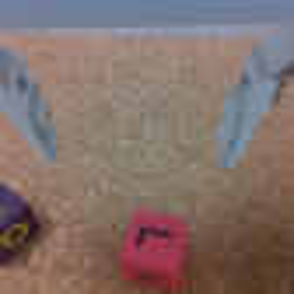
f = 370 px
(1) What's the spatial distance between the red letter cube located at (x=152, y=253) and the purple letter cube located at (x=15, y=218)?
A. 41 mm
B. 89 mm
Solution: B
